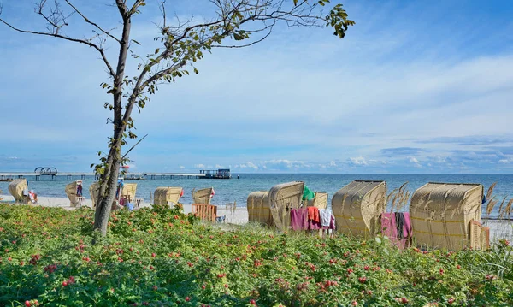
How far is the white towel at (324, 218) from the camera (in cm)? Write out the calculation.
Edge pixels: (325, 208), (325, 227)
Real span ~ 39.7 cm
Span in pixels = 227 - 208 = 19 px
Focal length ~ 440 px
Distance = focal length * real span / span in pixels = 440 * 39.7 / 19 = 919.4 cm
